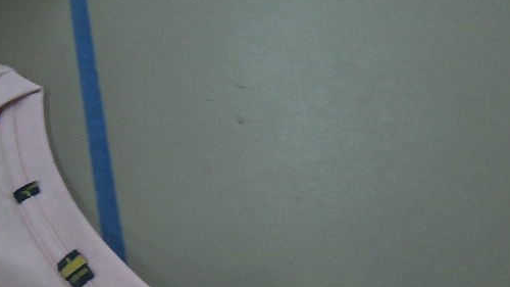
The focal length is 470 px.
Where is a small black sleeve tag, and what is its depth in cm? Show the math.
Position in the image: (24, 192)
Opposite edges: (16, 197), (38, 185)
Apparent size = sqrt((38 - 16)^2 + (197 - 185)^2) = 25 px
Real size: about 1.2 cm
Depth = focal length * real size / apparent size = 470 * 1.2 / 25 = 22.6 cm
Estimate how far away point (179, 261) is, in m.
0.22
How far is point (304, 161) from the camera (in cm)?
23.5
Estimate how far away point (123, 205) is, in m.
0.23
